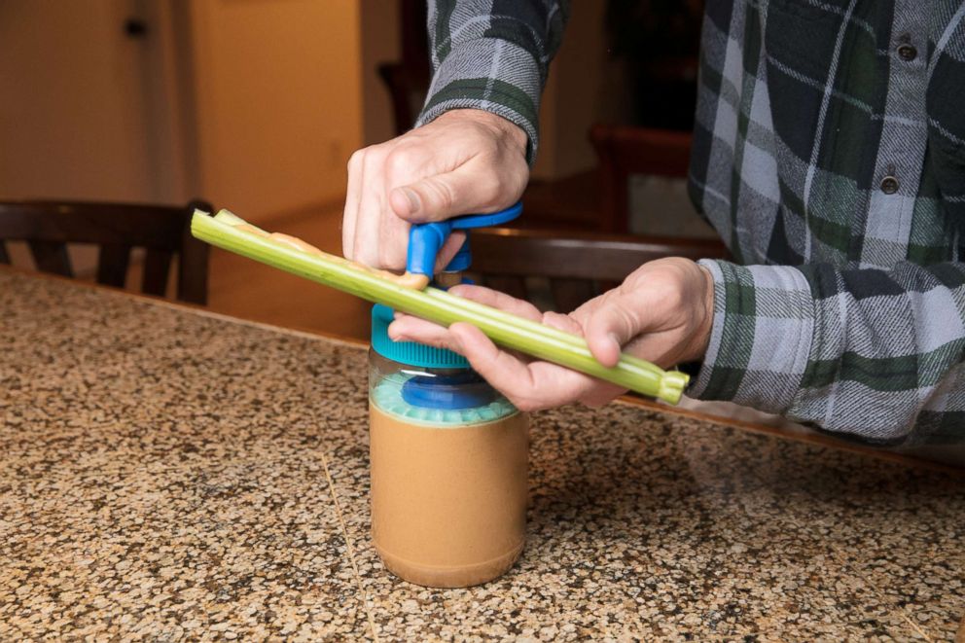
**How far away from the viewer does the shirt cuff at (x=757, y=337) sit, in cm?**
About 96.4 cm.

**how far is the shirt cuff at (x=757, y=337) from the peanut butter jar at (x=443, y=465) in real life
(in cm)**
About 21.2 cm.

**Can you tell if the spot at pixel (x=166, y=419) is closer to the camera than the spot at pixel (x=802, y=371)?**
No.

